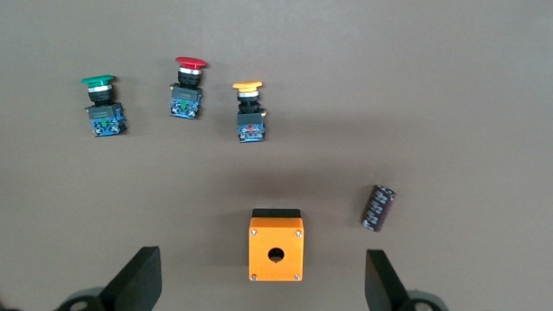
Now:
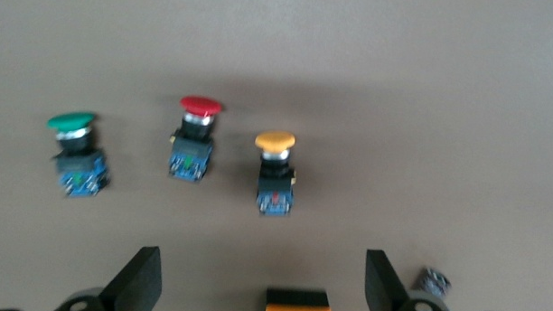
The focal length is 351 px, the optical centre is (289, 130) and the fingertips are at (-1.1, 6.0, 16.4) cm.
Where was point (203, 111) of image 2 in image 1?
[193, 64]
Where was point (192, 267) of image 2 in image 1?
[192, 191]
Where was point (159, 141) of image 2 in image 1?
[162, 93]
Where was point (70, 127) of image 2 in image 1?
[96, 82]
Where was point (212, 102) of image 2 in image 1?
[200, 60]
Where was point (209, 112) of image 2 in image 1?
[197, 65]
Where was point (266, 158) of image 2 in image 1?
[241, 97]
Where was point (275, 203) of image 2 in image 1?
[250, 133]
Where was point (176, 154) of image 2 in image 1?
[175, 98]
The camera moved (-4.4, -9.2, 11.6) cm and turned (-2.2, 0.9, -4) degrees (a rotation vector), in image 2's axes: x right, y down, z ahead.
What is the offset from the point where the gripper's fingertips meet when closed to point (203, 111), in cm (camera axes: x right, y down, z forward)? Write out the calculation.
In image 1: (193, 64)
Lens distortion: small
Without the rotation = (193, 64) rotated by (2.2, -0.9, 4) degrees = (192, 43)
Disparity in y = 43 − 111 = -68 px
Pixels from centre = 43 − 130 = -87 px
Depth = (focal length × move down − pixels from centre × move ahead) ÷ disparity = (351 × (-9.2) − (-87) × 11.6) ÷ (-68) = (-3229.2 − (-1009.2)) ÷ (-68) = -2220 ÷ (-68) = 32.6 cm
Right of the camera = (x − centre x) × depth ÷ focal length = (203 − 289) × 32.6 ÷ 351 = -8.0 cm
Down from the camera = (y − centre y) × depth ÷ focal length = (111 − 130) × 32.6 ÷ 351 = -1.8 cm
Offset = (right, down, depth) − fingertips = (-8.0, -1.8, 32.6) − (-1.1, 6.0, 16.4) = (-6.9, -7.8, 16.2) cm
Between the fingers? no
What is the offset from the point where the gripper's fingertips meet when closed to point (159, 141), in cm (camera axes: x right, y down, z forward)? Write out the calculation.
In image 1: (162, 93)
Lens distortion: small
Without the rotation = (162, 93) rotated by (2.2, -0.9, 4) degrees = (158, 70)
Disparity in y = 70 − 141 = -71 px
Pixels from centre = 70 − 130 = -60 px
Depth = (focal length × move down − pixels from centre × move ahead) ÷ disparity = (351 × (-9.2) − (-60) × 11.6) ÷ (-71) = (-3229.2 − (-696)) ÷ (-71) = -2533.2 ÷ (-71) = 35.7 cm
Right of the camera = (x − centre x) × depth ÷ focal length = (159 − 289) × 35.7 ÷ 351 = -13.2 cm
Down from the camera = (y − centre y) × depth ÷ focal length = (141 − 130) × 35.7 ÷ 351 = 1.1 cm
Offset = (right, down, depth) − fingertips = (-13.2, 1.1, 35.7) − (-1.1, 6.0, 16.4) = (-12.1, -4.9, 19.3) cm
Between the fingers? no
